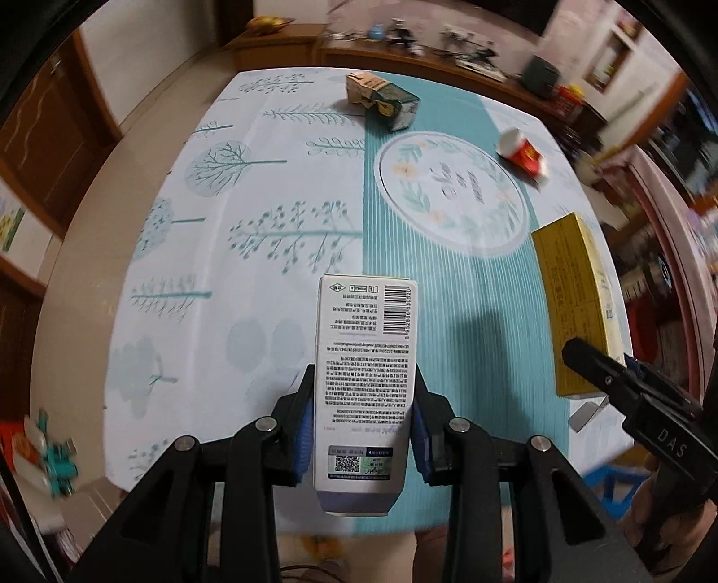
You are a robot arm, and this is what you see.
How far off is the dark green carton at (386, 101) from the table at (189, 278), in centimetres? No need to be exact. 30
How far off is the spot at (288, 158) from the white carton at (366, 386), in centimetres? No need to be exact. 28
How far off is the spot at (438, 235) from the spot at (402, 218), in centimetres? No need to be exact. 4
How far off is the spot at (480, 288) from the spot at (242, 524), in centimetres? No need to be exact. 25
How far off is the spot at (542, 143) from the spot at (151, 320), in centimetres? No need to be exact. 64
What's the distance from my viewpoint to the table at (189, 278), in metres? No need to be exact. 0.21
